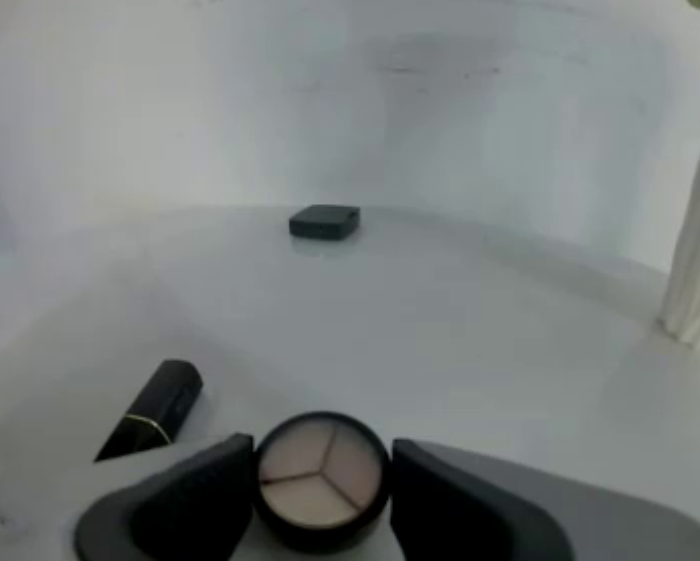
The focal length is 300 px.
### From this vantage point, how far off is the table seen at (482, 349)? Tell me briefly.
Roughly 0.170 meters from the viewpoint.

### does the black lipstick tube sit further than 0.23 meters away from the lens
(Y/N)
N

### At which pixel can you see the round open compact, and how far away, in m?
(324, 483), 0.089 meters

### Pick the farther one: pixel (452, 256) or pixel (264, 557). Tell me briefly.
Pixel (452, 256), by depth.

